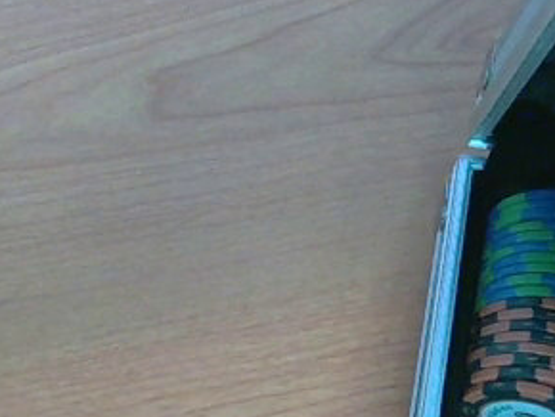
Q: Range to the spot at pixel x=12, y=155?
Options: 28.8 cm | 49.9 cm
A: 28.8 cm
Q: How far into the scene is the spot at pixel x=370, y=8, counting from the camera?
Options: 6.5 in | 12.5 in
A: 12.5 in
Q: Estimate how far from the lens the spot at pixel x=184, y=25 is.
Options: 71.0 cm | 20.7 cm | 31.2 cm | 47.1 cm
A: 31.2 cm
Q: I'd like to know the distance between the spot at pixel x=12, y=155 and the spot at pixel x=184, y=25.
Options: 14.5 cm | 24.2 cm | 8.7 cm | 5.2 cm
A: 8.7 cm
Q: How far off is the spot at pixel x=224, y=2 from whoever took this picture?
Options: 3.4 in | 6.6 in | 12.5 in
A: 12.5 in
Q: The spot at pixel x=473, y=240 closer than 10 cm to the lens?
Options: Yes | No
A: No
